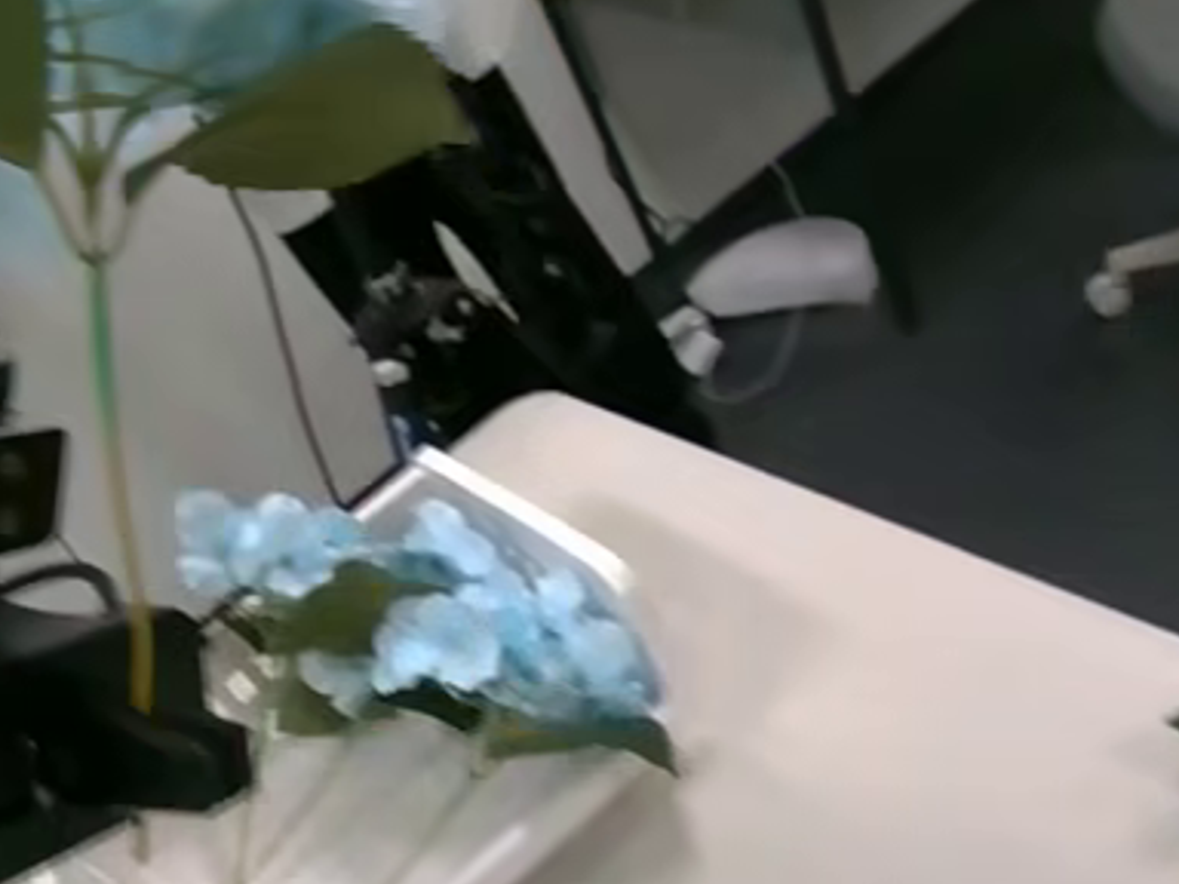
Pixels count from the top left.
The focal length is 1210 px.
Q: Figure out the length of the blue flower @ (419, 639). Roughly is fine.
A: 7 cm
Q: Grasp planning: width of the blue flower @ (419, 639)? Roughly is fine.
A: 5 cm
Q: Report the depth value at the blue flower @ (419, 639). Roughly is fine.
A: 65 cm
